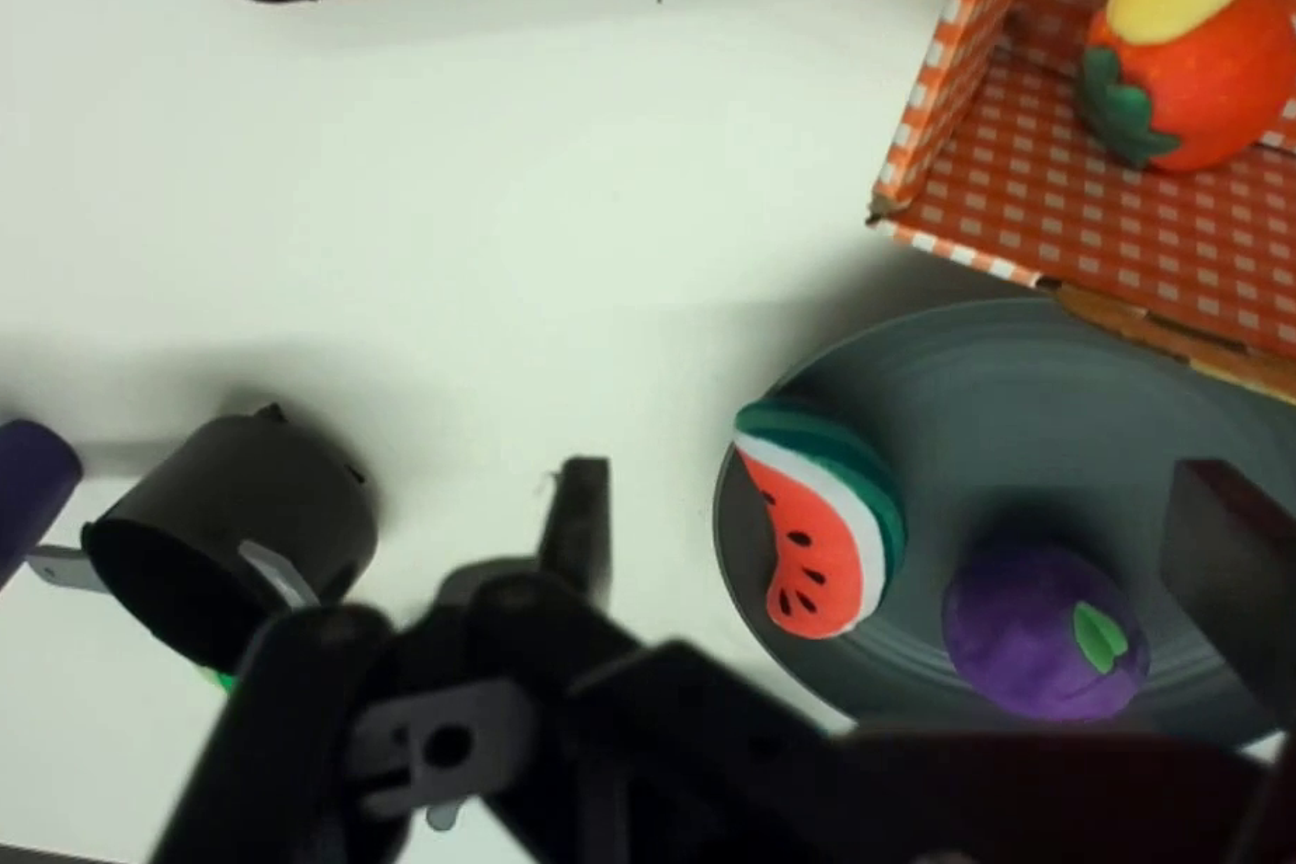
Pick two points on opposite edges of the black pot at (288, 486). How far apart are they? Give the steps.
Physical size ~ 12.7 cm
Opposite edges: (142, 624), (344, 448)
Size in the image = sqrt((344 - 142)**2 + (624 - 448)**2) = 268 px
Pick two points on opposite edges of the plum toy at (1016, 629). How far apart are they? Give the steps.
Physical size ~ 7.2 cm
Opposite edges: (942, 627), (1143, 635)
Size in the image = sqrt((1143 - 942)**2 + (635 - 627)**2) = 201 px
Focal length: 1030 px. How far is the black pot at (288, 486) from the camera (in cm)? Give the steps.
Distance = focal length * physical size / size in the image = 1030 * 12.7 / 268 = 48.8 cm
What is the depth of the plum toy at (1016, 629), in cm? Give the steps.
Distance = focal length * physical size / size in the image = 1030 * 7.2 / 201 = 36.9 cm
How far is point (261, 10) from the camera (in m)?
0.387
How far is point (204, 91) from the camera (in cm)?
41.5
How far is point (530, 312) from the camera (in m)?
0.437
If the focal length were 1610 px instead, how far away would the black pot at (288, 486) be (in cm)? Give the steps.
Distance = focal length * physical size / size in the image = 1610 * 12.7 / 268 = 76.3 cm
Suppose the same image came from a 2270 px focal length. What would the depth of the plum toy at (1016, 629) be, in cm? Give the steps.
Distance = focal length * physical size / size in the image = 2270 * 7.2 / 201 = 81.3 cm
